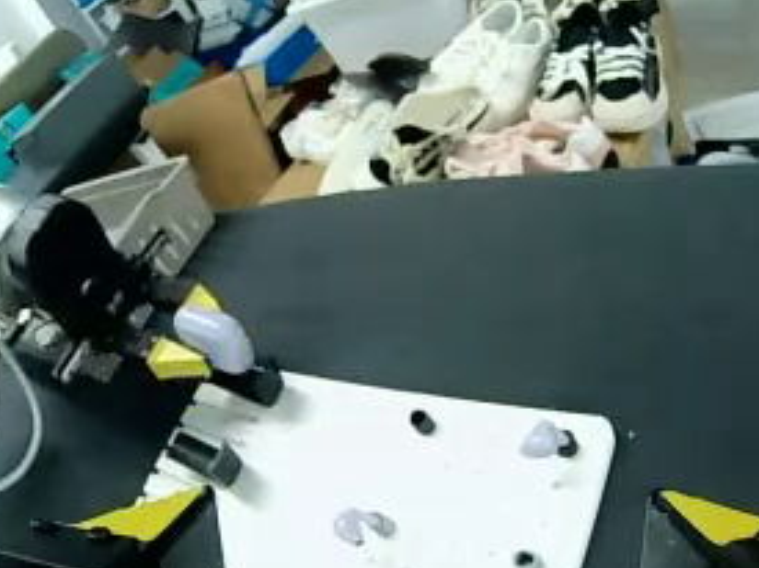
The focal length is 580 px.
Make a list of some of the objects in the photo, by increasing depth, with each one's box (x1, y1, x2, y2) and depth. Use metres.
1. black sneaker: [591, 3, 668, 135], 0.779 m
2. white sneaker: [367, 88, 489, 187], 0.814 m
3. black sneaker: [530, 3, 602, 124], 0.842 m
4. white sneaker: [477, 19, 555, 132], 0.917 m
5. white sneaker: [420, 0, 522, 91], 0.953 m
6. cardboard box: [259, 163, 326, 207], 1.089 m
7. cardboard box: [144, 74, 282, 210], 1.594 m

